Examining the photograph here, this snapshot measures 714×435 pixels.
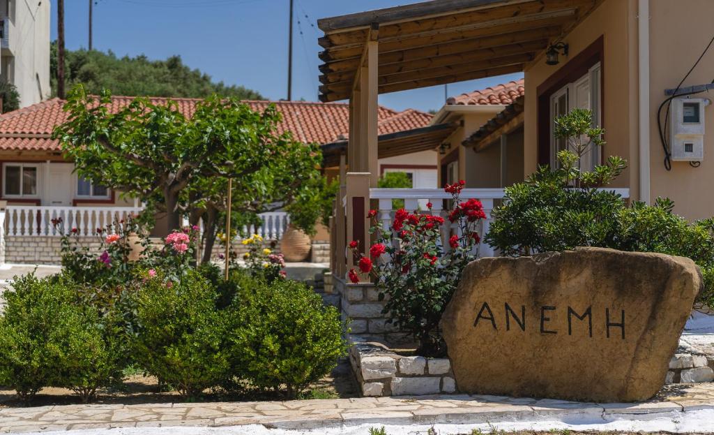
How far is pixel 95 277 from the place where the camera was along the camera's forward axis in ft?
28.9

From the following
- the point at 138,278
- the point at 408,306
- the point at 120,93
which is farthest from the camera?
the point at 120,93

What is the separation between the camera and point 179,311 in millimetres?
6086

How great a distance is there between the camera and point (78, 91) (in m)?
8.68

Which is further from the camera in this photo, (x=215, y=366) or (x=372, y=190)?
(x=372, y=190)

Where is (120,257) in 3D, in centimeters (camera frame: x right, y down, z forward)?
(-285, 48, 877)

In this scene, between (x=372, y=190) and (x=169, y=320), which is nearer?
(x=169, y=320)

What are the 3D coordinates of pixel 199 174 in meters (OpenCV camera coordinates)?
(-2.08, -0.57, 9.60)

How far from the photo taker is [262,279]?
966cm

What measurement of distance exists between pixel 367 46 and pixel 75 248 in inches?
175

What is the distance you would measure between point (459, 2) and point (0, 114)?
69.0 feet

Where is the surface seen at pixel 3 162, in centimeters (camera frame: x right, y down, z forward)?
(-1109, -173, 2284)

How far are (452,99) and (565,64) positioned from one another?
4.80 m

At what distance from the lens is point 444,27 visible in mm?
8289

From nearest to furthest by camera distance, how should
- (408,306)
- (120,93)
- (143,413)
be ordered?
(143,413) < (408,306) < (120,93)

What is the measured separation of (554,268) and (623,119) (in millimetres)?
2692

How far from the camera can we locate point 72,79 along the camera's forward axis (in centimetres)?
4091

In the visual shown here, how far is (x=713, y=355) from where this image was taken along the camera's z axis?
20.4 ft

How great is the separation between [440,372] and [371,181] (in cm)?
236

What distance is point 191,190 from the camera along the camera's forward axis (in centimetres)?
1120

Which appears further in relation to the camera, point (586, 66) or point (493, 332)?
point (586, 66)

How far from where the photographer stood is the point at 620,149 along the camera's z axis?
7.73 m

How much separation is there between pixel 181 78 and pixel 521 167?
36051mm
